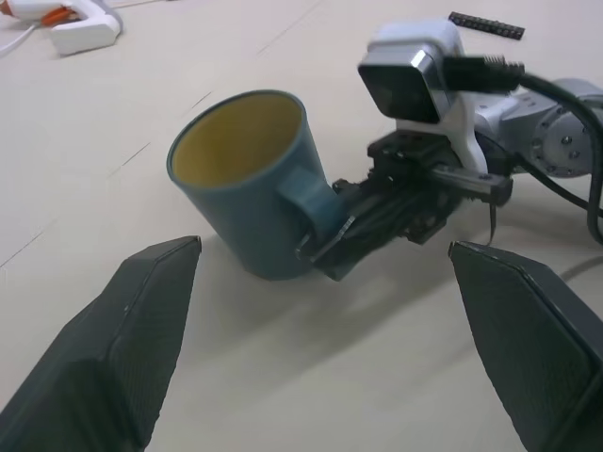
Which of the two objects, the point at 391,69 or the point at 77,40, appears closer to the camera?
the point at 391,69

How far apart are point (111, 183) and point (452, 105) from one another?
0.891 feet

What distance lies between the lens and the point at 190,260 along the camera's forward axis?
9.3cm

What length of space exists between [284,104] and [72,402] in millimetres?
200

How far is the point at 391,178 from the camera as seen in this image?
0.208 meters

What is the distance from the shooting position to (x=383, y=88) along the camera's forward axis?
195 millimetres

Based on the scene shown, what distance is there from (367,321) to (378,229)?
6.8cm

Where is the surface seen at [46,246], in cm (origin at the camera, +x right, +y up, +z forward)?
(-19.4, -1.5, 27.8)

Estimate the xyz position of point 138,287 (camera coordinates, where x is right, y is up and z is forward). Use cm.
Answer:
(-3.0, -1.1, 6.8)

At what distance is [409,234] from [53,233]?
0.265 metres

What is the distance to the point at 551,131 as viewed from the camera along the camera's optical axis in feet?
0.726

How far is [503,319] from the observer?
76mm

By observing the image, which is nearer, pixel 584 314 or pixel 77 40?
pixel 584 314

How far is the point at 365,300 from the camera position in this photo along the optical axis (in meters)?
0.239

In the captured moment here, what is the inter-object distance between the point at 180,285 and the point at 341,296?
16.8 centimetres

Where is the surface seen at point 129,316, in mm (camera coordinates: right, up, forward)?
(-29, -15, 63)

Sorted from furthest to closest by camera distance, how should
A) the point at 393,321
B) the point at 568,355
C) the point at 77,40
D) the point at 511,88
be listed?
the point at 77,40 > the point at 393,321 > the point at 511,88 > the point at 568,355

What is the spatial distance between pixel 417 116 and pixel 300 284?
4.97 inches

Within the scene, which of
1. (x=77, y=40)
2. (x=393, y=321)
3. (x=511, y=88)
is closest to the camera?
(x=511, y=88)

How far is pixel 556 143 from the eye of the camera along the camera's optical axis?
22.4cm

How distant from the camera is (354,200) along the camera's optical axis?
0.665ft

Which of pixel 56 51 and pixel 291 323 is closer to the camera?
pixel 291 323

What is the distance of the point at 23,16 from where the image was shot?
1.548 feet
